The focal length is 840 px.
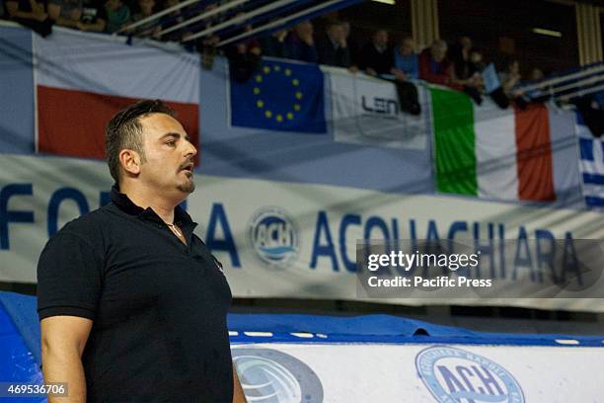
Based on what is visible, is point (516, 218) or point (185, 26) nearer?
point (185, 26)

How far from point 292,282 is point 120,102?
2.44 meters

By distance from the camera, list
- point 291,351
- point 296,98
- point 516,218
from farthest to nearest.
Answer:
point 516,218
point 296,98
point 291,351

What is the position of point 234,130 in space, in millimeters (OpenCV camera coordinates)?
(-673, -703, 8344)

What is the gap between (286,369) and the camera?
381 centimetres

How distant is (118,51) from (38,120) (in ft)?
3.46

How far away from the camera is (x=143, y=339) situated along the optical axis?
2.05 meters

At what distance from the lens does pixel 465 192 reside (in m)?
10.0

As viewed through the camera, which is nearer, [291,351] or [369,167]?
[291,351]

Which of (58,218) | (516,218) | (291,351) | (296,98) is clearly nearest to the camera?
(291,351)

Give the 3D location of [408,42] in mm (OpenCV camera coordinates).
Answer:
(1304, -1946, 10297)

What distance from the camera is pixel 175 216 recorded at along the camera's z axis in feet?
7.85

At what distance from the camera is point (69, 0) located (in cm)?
785

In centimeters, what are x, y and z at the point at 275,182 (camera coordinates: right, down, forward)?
(-27, -20, 852)

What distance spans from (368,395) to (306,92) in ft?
17.7

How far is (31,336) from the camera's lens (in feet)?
11.6

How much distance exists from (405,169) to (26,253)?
14.3 ft

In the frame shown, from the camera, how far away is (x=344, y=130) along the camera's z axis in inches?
360

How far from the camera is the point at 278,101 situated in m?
8.67

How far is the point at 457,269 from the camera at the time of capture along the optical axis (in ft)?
32.0

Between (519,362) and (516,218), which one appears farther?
(516,218)

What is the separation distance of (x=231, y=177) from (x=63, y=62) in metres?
1.91

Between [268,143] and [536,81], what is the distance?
14.5 feet
